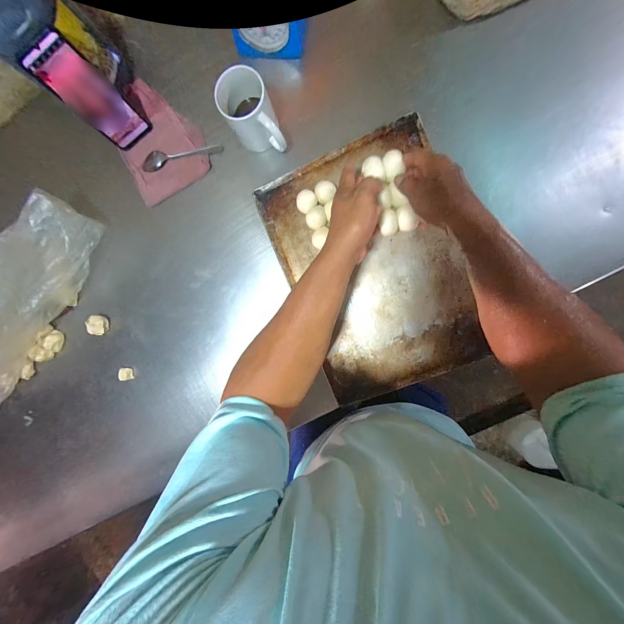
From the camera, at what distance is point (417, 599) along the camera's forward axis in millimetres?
156

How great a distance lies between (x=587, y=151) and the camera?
466mm

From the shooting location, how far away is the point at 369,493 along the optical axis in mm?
247

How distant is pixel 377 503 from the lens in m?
0.232

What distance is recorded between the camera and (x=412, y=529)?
20.6 cm

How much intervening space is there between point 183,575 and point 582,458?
325mm

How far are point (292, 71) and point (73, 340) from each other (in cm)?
72.9

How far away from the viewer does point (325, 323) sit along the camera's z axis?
331mm

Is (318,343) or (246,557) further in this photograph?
(318,343)

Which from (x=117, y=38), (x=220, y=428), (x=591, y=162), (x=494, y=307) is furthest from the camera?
(x=117, y=38)

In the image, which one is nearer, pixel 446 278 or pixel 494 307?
pixel 494 307

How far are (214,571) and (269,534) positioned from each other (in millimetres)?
41

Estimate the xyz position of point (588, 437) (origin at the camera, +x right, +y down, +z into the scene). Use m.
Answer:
(0.245, 0.112, 0.238)

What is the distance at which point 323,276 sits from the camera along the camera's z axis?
32.2 centimetres

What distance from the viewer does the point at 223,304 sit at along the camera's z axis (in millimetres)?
552

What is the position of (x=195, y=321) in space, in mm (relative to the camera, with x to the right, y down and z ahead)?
(-242, 19, 558)

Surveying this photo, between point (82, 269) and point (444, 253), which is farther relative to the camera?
point (82, 269)

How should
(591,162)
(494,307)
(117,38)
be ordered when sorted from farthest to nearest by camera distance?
1. (117,38)
2. (591,162)
3. (494,307)

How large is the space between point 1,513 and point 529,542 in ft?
3.844

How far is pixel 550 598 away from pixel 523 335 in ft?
0.741

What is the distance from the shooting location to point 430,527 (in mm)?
208

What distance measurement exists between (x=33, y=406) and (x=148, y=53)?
2.721ft

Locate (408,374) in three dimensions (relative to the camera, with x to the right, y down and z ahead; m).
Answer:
(0.184, 0.119, 0.511)
